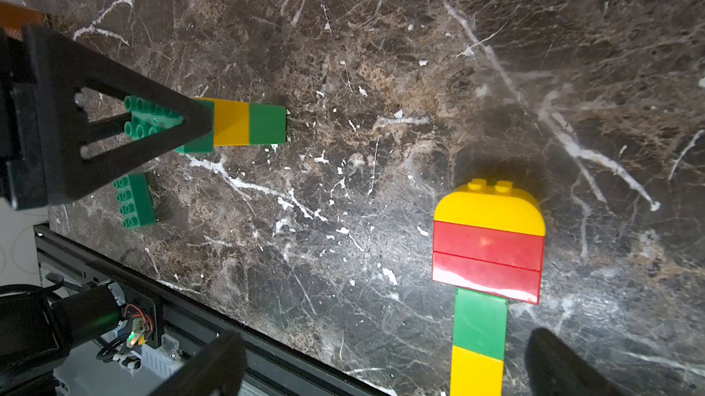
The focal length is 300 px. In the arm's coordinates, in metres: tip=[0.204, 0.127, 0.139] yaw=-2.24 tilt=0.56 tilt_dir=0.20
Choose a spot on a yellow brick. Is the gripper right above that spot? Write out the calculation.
Yellow brick: pixel (476, 369)
Where the gripper would land: (456, 246)
Offset right in the image: about 0.015 m
Offset up in the image: about -0.075 m
Image right, in the arm's axes = (cos(yaw), sin(yaw)) = (cos(-2.24), sin(-2.24)) = (-0.620, -0.784)
Image up, in the arm's axes = (-sin(yaw), cos(yaw)) = (0.784, -0.620)
Move = offset right * image right + offset up * image up = 0.015 * (-0.620, -0.784) + (-0.075) * (0.784, -0.620) = (-0.068, 0.035) m
New position = tip + move = (0.204, 0.127) + (-0.068, 0.035) = (0.136, 0.162) m
Length of the move = sqrt((-0.068)^2 + 0.035^2) = 0.076 m
Lined up (within 0.02 m)? 0.076 >= 0.02, so no
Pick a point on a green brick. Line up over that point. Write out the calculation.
Green brick: pixel (479, 309)
Where the gripper would land: (456, 246)
Offset right in the image: about 0.016 m
Offset up in the image: about -0.036 m
Image right, in the arm's axes = (cos(yaw), sin(yaw)) = (cos(-2.24), sin(-2.24)) = (-0.620, -0.784)
Image up, in the arm's axes = (-sin(yaw), cos(yaw)) = (0.784, -0.620)
Move = offset right * image right + offset up * image up = 0.016 * (-0.620, -0.784) + (-0.036) * (0.784, -0.620) = (-0.038, 0.010) m
New position = tip + move = (0.204, 0.127) + (-0.038, 0.010) = (0.166, 0.137) m
Length of the move = sqrt((-0.038)^2 + 0.010^2) = 0.039 m
Lined up before moving (within 0.02 m)? 0.039 >= 0.02, so no
